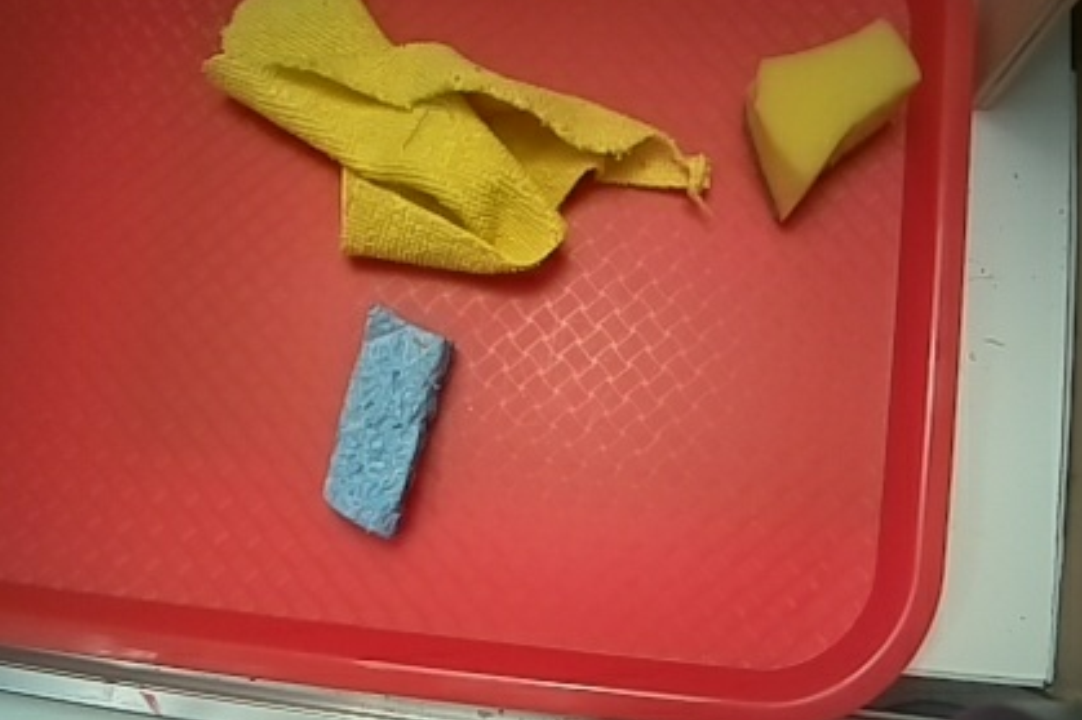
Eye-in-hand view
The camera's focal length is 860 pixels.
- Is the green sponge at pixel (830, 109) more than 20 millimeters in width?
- yes
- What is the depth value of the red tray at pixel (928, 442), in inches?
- The red tray at pixel (928, 442) sits 10.8 inches from the camera.
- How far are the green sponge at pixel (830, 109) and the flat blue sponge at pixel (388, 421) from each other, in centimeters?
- The actual distance between the green sponge at pixel (830, 109) and the flat blue sponge at pixel (388, 421) is close to 17.2 centimeters.
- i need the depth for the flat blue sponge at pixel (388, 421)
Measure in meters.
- The flat blue sponge at pixel (388, 421) sits 0.273 meters from the camera.
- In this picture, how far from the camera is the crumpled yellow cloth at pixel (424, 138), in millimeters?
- The crumpled yellow cloth at pixel (424, 138) is at a depth of 267 millimeters.
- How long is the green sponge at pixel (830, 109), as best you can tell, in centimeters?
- The longest visible dimension of the green sponge at pixel (830, 109) is 6.2 centimeters.
